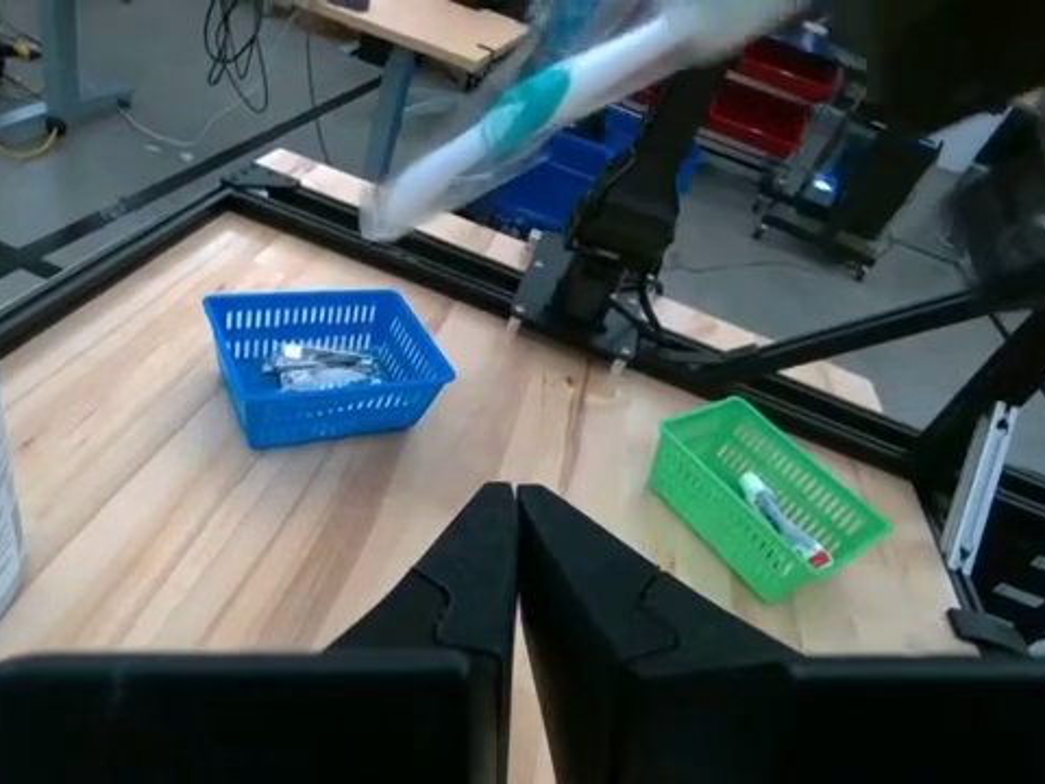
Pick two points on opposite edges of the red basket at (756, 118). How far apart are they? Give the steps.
Actual span ≈ 29.6 cm
Opposite edges: (749, 143), (767, 92)
Apparent span = √((767 − 749)² + (143 − 92)²) = 54 px
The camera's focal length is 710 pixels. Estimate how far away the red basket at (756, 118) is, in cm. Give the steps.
Distance = focal length × actual span ÷ apparent span = 710 × 29.6 ÷ 54 = 389.2 cm
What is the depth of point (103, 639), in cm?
34.7
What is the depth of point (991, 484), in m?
0.598
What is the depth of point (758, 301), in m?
3.070
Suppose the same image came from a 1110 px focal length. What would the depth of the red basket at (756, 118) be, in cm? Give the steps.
Distance = focal length × actual span ÷ apparent span = 1110 × 29.6 ÷ 54 = 608.4 cm
